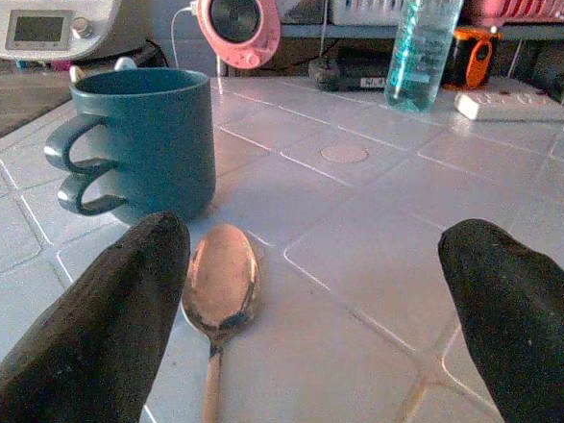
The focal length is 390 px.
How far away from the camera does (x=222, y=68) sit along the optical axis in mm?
687

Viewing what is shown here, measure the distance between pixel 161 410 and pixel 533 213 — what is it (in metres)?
0.272

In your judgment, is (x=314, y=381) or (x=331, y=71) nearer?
(x=314, y=381)

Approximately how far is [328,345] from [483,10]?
0.712 m

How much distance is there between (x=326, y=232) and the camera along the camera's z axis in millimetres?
259

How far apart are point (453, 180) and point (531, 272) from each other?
27.6 cm

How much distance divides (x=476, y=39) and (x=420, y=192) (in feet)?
1.293

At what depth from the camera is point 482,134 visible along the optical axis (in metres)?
0.428

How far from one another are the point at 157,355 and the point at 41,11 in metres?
0.730

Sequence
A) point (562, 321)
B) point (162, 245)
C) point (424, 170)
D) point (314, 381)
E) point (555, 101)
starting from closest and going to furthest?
point (562, 321) < point (162, 245) < point (314, 381) < point (424, 170) < point (555, 101)

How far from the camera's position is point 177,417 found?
0.480 ft

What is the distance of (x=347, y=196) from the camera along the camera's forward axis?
30.3cm

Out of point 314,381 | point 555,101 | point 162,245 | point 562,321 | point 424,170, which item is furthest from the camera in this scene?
point 555,101

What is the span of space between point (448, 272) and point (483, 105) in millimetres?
455

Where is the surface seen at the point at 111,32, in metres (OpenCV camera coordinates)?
(-0.289, -0.304, 0.661)

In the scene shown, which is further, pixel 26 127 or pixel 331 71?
pixel 331 71

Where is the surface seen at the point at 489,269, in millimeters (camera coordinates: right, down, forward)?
(43, 12, 79)

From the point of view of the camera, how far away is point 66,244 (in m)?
0.249

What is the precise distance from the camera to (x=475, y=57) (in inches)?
22.59

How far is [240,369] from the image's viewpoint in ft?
0.543

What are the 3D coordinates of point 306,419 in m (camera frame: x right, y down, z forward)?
(0.009, 0.079, 0.146)

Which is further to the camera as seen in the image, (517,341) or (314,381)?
(314,381)

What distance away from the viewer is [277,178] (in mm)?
337
